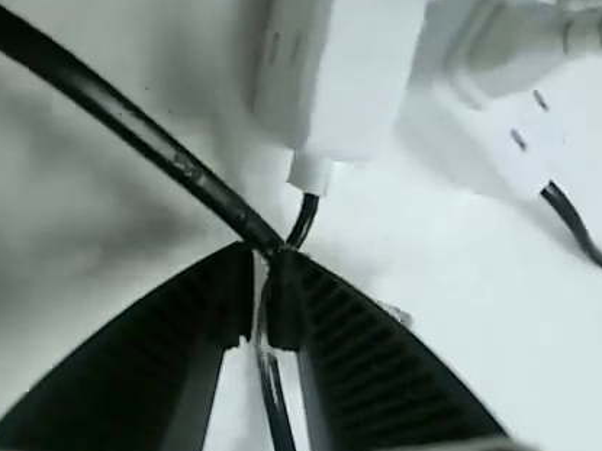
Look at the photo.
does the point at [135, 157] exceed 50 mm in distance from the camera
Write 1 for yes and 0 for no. 1
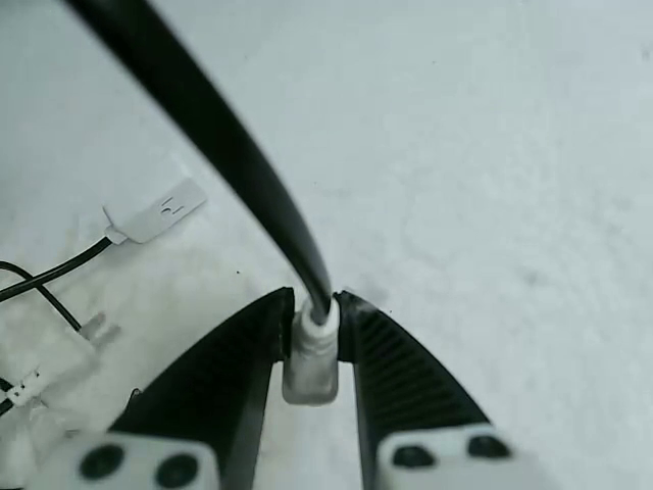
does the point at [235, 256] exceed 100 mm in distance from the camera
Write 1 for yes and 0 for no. 1
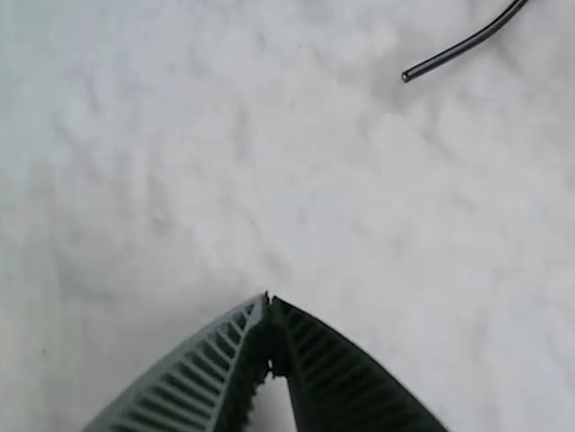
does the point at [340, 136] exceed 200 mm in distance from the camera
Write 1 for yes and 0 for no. 0
